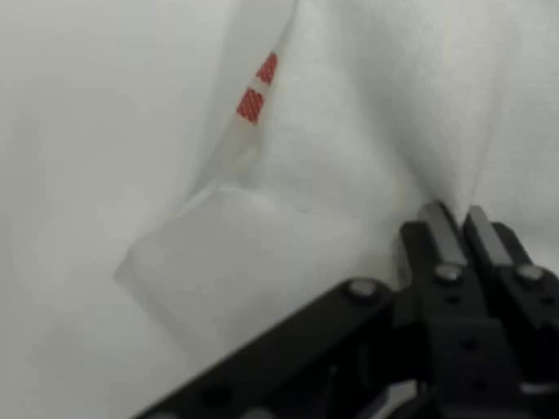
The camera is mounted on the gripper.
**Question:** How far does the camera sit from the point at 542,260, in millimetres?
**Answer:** 173 millimeters

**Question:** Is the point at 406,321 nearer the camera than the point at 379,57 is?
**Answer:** Yes

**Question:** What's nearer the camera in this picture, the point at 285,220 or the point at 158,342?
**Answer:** The point at 285,220

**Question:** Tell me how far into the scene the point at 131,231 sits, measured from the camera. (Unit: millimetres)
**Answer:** 228 millimeters

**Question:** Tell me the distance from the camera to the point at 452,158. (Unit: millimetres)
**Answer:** 157 millimeters

